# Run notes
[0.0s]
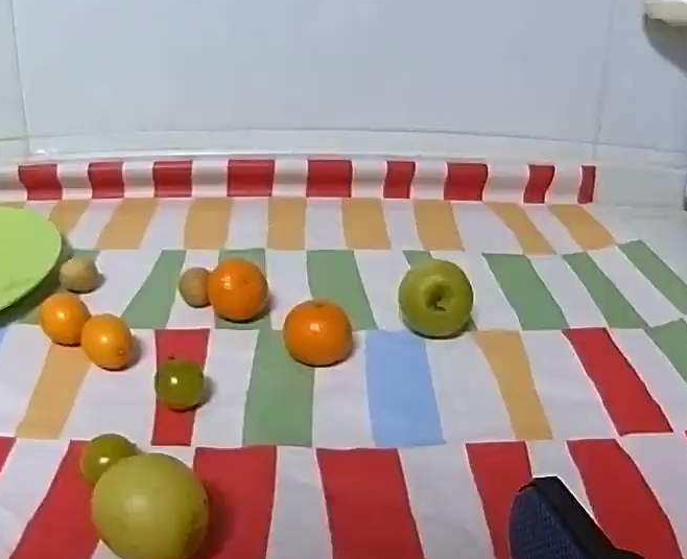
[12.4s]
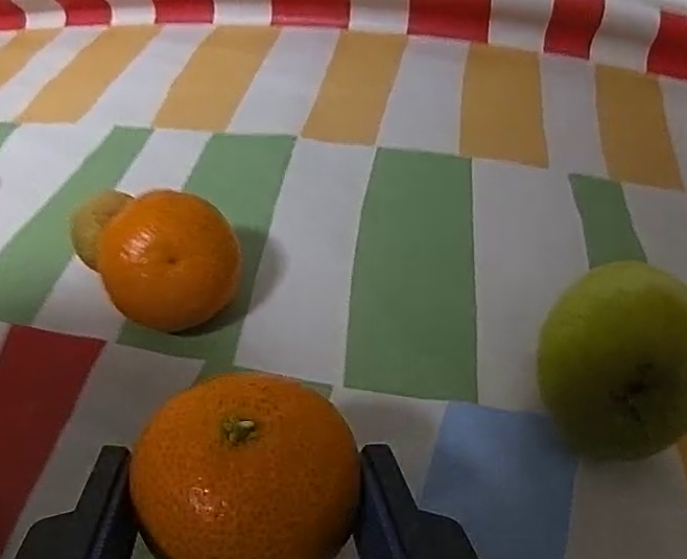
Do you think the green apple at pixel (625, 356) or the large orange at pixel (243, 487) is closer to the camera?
large orange
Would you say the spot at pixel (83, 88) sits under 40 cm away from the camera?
yes
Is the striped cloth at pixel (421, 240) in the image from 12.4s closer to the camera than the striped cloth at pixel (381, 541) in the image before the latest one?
yes
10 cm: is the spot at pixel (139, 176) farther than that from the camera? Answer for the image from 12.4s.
yes
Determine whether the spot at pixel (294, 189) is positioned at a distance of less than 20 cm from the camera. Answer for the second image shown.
no
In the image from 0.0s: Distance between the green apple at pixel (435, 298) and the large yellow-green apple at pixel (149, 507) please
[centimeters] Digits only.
23.5
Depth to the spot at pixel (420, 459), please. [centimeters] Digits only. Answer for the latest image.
16.3
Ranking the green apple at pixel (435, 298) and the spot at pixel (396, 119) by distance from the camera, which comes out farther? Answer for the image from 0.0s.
spot at pixel (396, 119)
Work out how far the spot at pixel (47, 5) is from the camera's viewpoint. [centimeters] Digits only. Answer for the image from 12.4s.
34.7
